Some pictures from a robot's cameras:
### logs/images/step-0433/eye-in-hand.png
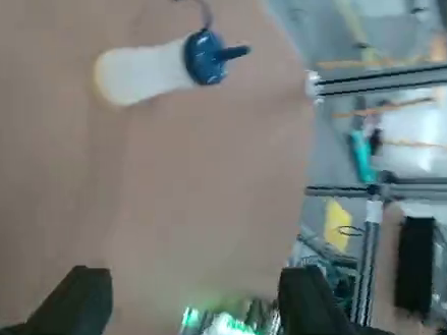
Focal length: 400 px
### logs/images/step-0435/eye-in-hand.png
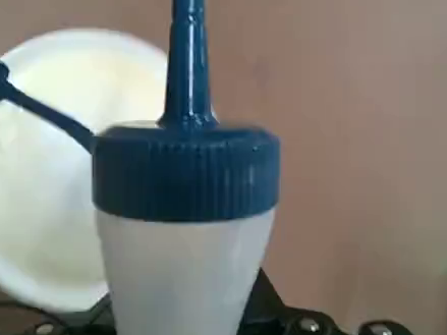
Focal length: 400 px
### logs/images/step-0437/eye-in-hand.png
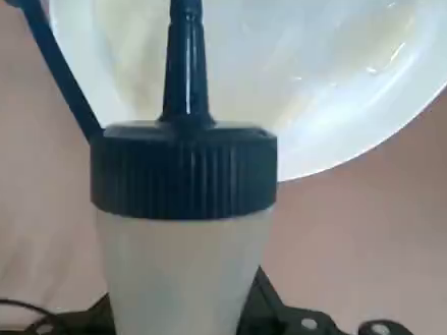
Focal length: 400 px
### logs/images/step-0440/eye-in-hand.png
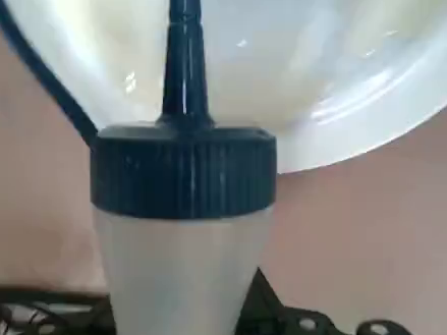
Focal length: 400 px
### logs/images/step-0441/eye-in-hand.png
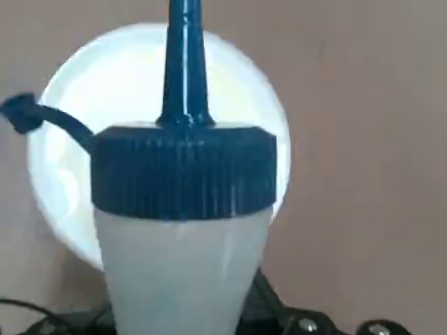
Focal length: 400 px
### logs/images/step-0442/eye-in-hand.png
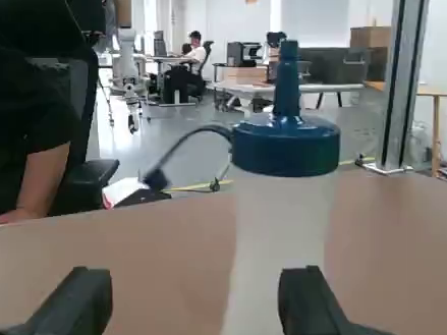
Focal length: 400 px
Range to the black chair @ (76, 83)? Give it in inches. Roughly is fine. Maybe 41 in.
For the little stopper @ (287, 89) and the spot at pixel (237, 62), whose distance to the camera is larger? The more distant is the spot at pixel (237, 62).
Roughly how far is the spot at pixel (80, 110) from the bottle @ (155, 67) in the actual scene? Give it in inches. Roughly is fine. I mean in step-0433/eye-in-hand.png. About 4 in apart.
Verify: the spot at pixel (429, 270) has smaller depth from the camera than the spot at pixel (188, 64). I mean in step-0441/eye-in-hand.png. nope
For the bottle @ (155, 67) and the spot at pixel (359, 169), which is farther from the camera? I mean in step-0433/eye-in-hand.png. The more distant is the spot at pixel (359, 169).
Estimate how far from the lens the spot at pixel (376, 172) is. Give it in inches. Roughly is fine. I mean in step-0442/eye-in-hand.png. Maybe 26 in.
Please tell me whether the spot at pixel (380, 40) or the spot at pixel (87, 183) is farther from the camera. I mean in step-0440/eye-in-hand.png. The spot at pixel (87, 183) is further away.
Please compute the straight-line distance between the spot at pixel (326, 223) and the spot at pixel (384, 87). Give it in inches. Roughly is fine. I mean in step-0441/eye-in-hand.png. Straight line: 6 in.
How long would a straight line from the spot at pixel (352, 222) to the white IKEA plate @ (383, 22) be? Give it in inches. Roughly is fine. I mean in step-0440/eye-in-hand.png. Roughly 7 in.
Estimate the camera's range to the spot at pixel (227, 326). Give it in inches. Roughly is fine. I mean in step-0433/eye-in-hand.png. Close to 24 in.
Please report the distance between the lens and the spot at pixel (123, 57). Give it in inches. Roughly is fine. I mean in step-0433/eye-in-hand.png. It's 17 in away.
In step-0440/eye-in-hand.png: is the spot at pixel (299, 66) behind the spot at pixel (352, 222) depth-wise nope
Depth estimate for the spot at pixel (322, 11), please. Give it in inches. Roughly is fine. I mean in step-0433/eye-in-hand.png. 114 in.
